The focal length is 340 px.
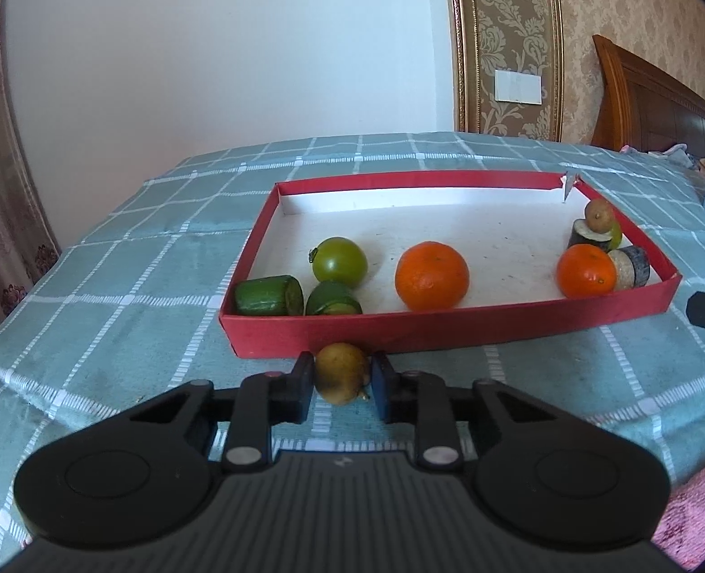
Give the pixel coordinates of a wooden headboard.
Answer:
(644, 99)

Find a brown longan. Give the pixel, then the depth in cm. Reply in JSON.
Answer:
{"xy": [598, 213], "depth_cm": 19.6}

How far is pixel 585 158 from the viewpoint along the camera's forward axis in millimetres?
485

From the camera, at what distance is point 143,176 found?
29.20 inches

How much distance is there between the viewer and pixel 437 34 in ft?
2.243

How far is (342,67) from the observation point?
0.717m

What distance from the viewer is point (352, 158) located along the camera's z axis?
0.478 metres

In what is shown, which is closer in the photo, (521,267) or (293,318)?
(293,318)

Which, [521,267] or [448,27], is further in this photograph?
[448,27]

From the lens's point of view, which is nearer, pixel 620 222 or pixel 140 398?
pixel 140 398

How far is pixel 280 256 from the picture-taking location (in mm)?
263

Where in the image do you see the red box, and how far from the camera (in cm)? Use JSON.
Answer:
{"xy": [442, 328], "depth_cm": 16.6}

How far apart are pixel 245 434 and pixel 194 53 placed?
0.880m

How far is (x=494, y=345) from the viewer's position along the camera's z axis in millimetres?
180

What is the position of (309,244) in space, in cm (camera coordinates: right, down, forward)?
(-3.6, -3.5, 27.5)

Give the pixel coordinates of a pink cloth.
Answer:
[686, 524]

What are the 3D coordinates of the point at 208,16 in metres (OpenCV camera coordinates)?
(-0.342, -0.650, 0.557)

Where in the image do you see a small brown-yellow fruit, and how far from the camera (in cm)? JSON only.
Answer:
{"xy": [340, 373], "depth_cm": 13.8}

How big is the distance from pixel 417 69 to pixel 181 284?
829 mm

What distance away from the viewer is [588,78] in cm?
79.2

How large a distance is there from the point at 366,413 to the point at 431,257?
0.301 feet

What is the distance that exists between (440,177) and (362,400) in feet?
0.772

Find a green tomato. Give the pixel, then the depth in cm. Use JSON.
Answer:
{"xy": [339, 261], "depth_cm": 20.5}
